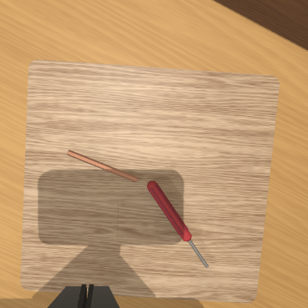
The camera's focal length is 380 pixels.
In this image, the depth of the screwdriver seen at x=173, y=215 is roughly 395 mm.
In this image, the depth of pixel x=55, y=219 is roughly 395 mm.
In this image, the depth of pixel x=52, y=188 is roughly 392 mm.
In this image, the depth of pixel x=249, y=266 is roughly 419 mm.
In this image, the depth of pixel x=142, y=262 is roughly 408 mm.
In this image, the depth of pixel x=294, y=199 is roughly 416 mm.
